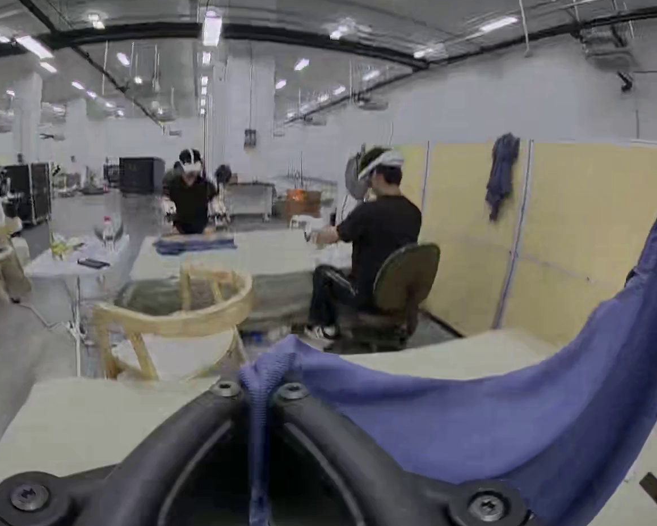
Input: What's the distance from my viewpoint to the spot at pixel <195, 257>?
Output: 2.132 metres
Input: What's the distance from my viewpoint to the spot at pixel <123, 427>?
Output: 0.679 metres
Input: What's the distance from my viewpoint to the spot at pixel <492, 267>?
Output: 1.976 metres
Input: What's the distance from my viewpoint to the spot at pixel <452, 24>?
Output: 6.667 metres
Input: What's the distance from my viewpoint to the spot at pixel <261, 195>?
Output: 6.225 metres
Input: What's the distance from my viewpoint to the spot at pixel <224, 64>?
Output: 5.520 metres
